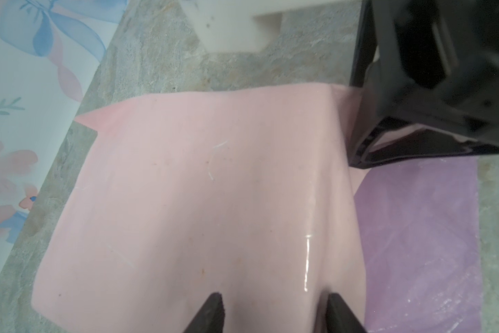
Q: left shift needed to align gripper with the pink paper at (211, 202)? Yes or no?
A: Yes.
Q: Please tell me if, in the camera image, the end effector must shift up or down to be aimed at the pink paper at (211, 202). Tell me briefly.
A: Move the hand up.
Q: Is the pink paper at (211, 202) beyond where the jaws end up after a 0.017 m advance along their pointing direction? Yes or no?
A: Yes.
